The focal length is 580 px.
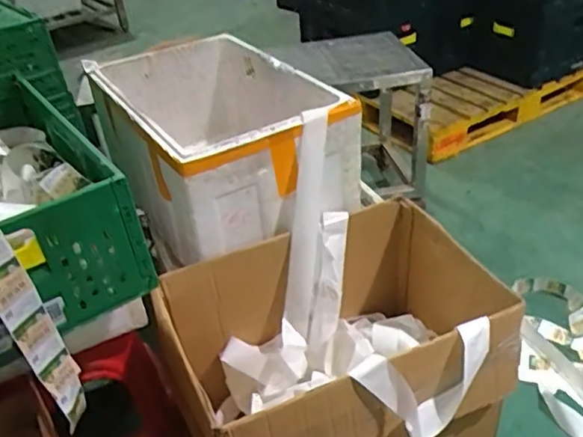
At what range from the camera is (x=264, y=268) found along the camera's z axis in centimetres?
123.6

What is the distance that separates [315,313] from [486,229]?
3.004ft

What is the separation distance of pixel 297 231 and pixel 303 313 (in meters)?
0.187

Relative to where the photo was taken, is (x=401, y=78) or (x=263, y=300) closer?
(x=263, y=300)

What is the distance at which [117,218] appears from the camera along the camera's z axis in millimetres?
845

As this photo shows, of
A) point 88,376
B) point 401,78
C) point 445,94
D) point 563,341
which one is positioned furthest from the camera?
point 445,94

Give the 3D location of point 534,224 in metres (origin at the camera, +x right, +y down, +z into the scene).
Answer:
(0.815, 0.019, 1.934)

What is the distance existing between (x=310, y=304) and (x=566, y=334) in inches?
30.53

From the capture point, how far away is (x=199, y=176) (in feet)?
3.682

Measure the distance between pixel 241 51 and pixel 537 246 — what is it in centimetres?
111.4

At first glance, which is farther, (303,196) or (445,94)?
(445,94)

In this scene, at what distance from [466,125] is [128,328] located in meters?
1.750

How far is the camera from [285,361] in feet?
4.001

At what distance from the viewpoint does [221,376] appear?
1.335m

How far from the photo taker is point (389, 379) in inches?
37.31

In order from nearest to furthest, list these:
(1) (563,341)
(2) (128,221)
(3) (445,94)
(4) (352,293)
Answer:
(2) (128,221)
(4) (352,293)
(1) (563,341)
(3) (445,94)

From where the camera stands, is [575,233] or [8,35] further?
[575,233]

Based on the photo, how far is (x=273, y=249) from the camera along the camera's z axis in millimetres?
1223

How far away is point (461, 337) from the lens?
0.977m

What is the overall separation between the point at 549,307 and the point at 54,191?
1.340 meters

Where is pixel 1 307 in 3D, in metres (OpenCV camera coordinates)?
(-0.382, 0.117, 0.762)

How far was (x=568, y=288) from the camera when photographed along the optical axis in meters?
1.651

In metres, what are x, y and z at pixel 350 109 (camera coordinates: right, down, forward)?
(0.127, -0.233, 1.234)
